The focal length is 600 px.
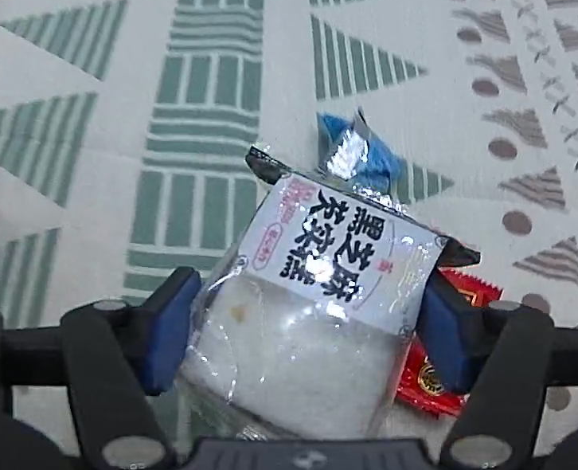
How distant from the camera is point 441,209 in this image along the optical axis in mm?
275

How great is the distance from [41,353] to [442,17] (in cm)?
33.3

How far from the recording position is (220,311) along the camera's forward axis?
0.427ft

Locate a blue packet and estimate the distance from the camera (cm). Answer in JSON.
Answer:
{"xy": [358, 152], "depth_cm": 25.2}

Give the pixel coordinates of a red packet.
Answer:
(427, 378)

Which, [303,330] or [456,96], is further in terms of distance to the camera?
[456,96]

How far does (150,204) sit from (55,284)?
54 mm

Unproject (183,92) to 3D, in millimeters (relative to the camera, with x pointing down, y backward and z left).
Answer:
(-70, -284, 52)

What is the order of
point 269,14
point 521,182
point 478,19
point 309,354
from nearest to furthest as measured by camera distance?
1. point 309,354
2. point 521,182
3. point 269,14
4. point 478,19

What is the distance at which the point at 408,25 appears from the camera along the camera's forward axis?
0.342 metres

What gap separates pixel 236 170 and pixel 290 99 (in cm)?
5.3

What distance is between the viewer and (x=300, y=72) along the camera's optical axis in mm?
303

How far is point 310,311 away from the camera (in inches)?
5.10

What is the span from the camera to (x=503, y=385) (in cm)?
7.7

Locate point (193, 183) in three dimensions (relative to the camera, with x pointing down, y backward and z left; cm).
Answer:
(-2.2, -25.6, 4.2)

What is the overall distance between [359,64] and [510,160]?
9.9cm

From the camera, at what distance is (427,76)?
1.053ft

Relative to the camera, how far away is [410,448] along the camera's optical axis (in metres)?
0.065

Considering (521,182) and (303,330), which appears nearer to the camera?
(303,330)
